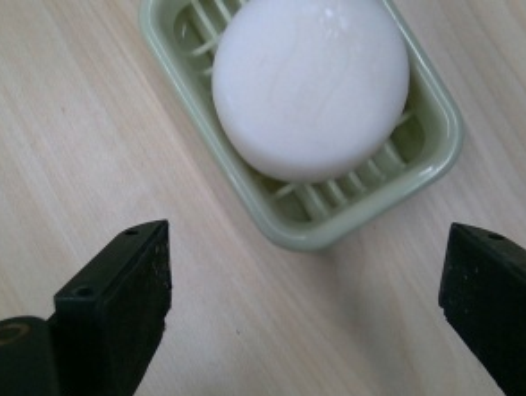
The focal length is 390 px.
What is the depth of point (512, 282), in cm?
7.2
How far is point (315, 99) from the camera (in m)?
0.125
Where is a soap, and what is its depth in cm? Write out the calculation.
Location: (312, 60)
Opposite edges: (213, 91), (407, 91)
Span in the image = 407 − 213 = 194 px
Actual span ≈ 6.4 cm
Distance = focal length × actual span / span in the image = 390 × 6.4 / 194 = 12.9 cm
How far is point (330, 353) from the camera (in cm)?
17.6
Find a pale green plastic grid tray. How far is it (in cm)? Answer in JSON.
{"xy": [190, 22], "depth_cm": 16.2}
